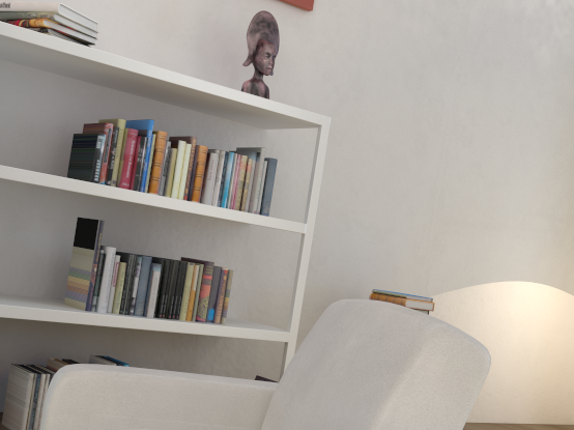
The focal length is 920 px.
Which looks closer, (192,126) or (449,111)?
(192,126)

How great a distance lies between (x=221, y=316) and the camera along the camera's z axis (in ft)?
12.2

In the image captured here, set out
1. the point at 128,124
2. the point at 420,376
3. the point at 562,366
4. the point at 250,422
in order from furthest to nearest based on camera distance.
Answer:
the point at 562,366, the point at 128,124, the point at 250,422, the point at 420,376

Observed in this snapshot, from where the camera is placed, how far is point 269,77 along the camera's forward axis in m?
4.30

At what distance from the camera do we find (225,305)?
12.2 feet

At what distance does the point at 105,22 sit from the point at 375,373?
232 centimetres

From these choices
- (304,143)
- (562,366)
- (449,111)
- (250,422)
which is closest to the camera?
(250,422)

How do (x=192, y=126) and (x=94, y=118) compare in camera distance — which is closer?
(x=94, y=118)

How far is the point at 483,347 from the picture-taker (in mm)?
1946

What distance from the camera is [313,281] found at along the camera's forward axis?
4.53 meters

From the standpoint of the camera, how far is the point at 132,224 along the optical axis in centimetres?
389

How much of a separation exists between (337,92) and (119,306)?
1706 millimetres

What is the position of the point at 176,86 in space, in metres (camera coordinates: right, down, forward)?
(-0.42, -0.49, 3.51)

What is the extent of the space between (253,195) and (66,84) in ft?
2.85

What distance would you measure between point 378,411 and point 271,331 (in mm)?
1942

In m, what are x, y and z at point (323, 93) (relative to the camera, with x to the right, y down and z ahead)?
(0.18, -0.59, 4.50)

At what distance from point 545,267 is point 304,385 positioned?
3.76m

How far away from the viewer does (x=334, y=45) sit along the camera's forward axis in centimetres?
452

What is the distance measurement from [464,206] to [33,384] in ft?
9.15

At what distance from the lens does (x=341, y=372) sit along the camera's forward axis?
2.10m

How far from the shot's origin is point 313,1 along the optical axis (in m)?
4.38

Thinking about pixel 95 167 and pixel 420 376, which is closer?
pixel 420 376

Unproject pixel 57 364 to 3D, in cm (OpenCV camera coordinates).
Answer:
(-86, 56, 339)
